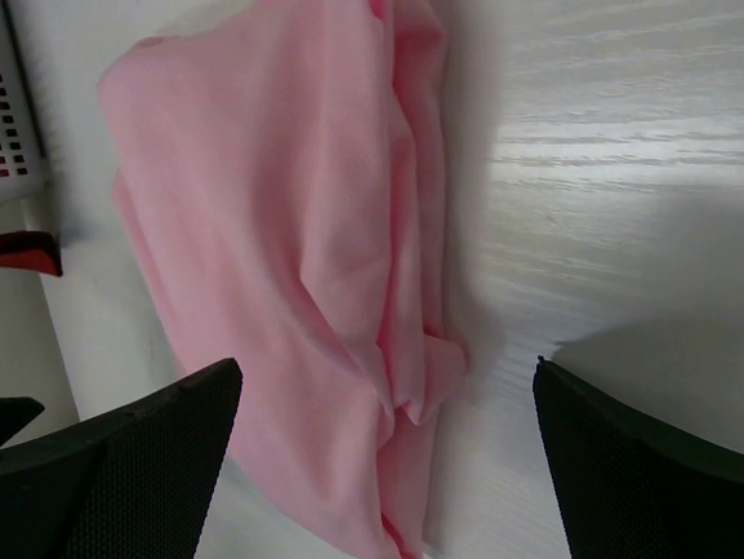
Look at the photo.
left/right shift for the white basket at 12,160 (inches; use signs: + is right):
-12.7
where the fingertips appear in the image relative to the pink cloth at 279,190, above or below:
below
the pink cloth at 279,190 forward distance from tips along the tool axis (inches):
1.7
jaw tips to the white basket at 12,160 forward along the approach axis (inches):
10.9
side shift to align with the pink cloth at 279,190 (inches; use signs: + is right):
-1.3
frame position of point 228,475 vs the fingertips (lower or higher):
lower
